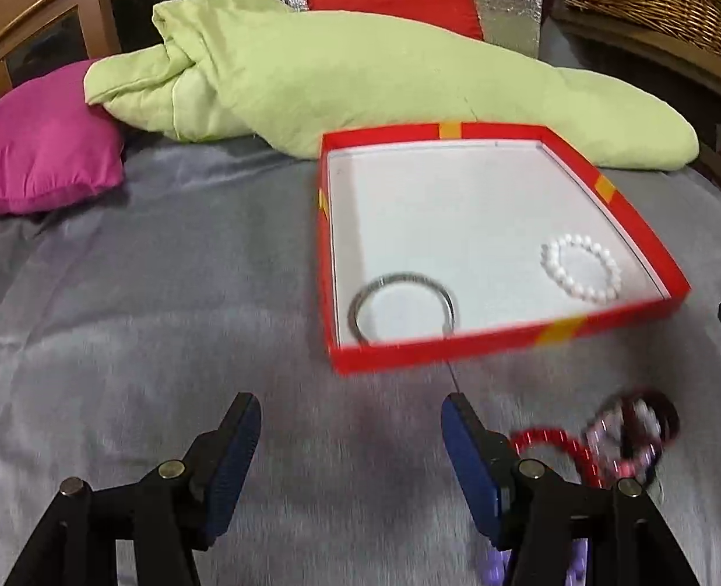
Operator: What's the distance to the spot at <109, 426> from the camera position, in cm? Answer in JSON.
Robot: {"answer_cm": 17.1}
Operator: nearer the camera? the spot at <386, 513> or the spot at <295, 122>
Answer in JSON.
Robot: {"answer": "spot at <386, 513>"}
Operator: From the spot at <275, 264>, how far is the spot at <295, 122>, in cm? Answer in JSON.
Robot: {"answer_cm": 17.6}
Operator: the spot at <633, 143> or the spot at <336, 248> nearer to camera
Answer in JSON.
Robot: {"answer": "spot at <336, 248>"}
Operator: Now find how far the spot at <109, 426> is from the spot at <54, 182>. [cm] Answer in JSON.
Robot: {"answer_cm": 33.2}
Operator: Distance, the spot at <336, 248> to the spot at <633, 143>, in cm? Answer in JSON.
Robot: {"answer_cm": 43.0}
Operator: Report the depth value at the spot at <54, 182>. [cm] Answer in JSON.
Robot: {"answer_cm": 30.0}
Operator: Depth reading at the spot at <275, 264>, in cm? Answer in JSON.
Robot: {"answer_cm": 26.4}
